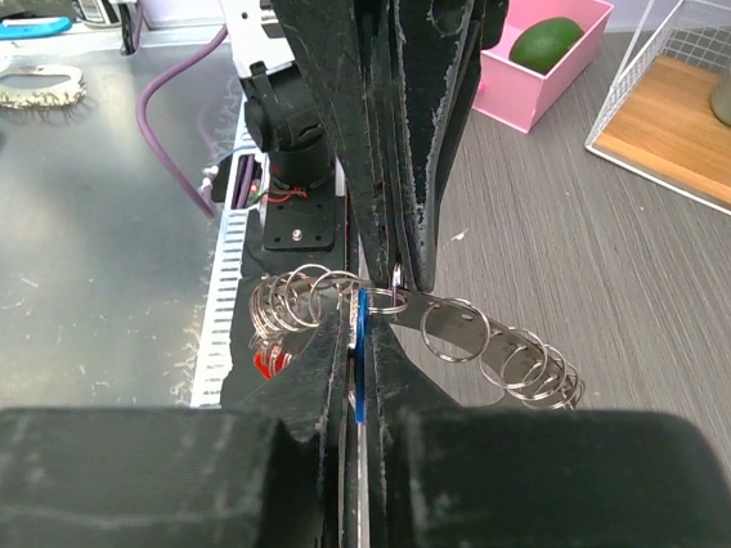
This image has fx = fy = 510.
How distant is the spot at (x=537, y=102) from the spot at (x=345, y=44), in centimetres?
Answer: 47.6
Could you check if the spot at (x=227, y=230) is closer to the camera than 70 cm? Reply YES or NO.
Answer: YES
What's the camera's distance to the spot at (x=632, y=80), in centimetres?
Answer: 55.0
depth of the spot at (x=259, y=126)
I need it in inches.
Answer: 16.8
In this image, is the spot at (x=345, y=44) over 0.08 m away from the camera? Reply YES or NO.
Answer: YES
